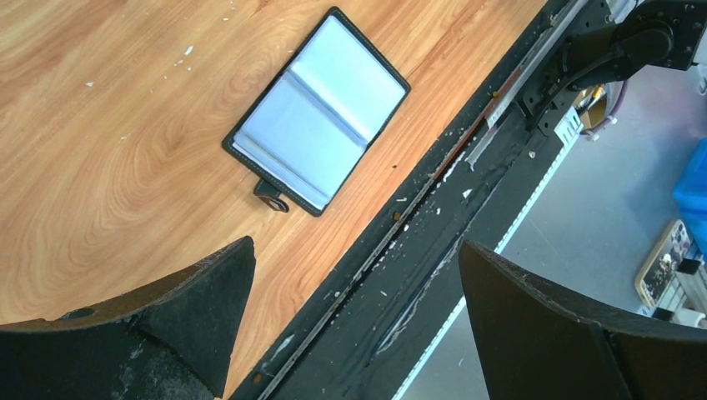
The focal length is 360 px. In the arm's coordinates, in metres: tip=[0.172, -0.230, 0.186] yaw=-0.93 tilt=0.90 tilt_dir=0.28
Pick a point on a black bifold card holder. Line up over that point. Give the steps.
Black bifold card holder: pixel (303, 135)
Spot straight below the gripper: (273, 210)
Error right in the image: about 0.024 m
Error up in the image: about 0.063 m
Image right, in the arm's axes = (cos(yaw), sin(yaw)) = (cos(-0.93), sin(-0.93)) = (0.598, -0.802)
Image up, in the arm's axes = (-sin(yaw), cos(yaw)) = (0.802, 0.598)
Move = error right * image right + error up * image up = 0.024 * (0.598, -0.802) + 0.063 * (0.802, 0.598) = (0.065, 0.018) m
Goal = tip + move = (0.172, -0.230) + (0.065, 0.018) = (0.237, -0.212) m
Length of the move = sqrt(0.065^2 + 0.018^2) = 0.067 m
Lined up before the move (within 0.02 m)? 0.067 >= 0.02, so no
